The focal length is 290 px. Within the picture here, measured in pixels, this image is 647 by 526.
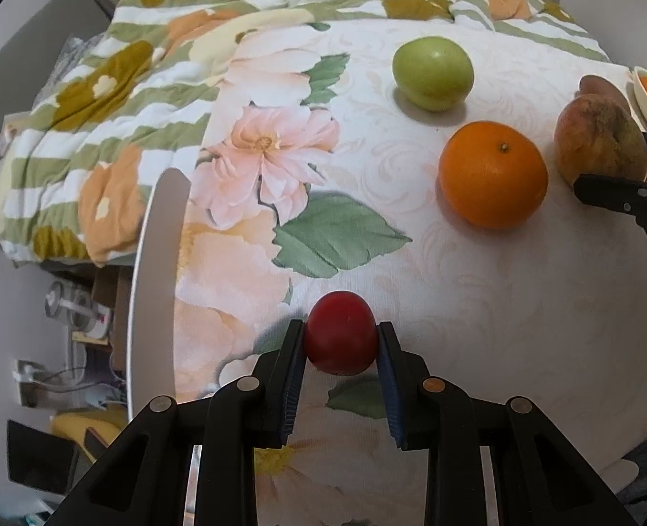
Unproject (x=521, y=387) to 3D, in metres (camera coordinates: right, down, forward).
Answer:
(0.101, 0.066, 0.117)

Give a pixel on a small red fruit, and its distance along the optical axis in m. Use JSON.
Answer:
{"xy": [340, 332], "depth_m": 0.103}

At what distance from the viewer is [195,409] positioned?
6.9cm

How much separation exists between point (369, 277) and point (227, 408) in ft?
0.320

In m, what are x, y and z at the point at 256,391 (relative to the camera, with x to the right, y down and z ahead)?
(-0.018, 0.034, 0.073)

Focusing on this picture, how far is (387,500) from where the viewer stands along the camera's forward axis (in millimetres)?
107

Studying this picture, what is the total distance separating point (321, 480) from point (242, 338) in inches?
3.29

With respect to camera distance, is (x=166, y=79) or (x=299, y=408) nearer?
(x=299, y=408)

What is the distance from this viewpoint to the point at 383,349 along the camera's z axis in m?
0.098

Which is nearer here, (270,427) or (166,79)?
(270,427)

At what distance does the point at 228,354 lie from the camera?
0.142 metres

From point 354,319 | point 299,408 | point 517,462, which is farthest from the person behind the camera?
point 299,408

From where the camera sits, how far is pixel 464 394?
0.067m

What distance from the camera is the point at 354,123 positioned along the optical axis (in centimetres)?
17.4

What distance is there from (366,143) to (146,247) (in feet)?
0.450

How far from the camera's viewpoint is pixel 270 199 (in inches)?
6.48

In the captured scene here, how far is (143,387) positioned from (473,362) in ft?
0.524

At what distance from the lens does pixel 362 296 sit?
5.63 inches
